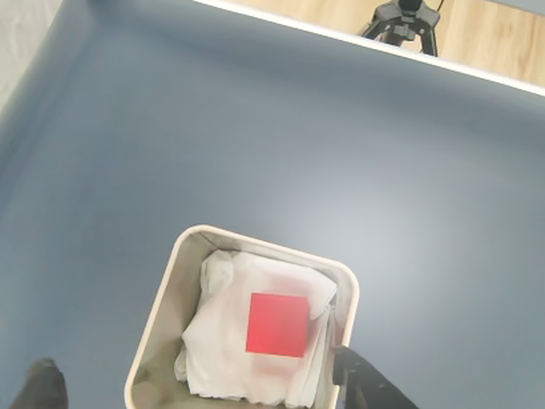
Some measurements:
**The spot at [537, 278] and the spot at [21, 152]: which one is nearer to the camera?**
The spot at [537, 278].

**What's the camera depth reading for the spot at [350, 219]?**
Approximately 0.242m.

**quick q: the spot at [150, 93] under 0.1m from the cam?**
No.

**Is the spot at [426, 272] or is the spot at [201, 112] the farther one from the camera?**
The spot at [201, 112].

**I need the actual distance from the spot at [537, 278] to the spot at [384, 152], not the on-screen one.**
Approximately 0.083m.

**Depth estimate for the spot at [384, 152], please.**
Approximately 0.252m.

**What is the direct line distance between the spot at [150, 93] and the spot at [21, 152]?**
Approximately 0.067m.

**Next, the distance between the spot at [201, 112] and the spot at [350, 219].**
Approximately 0.082m.

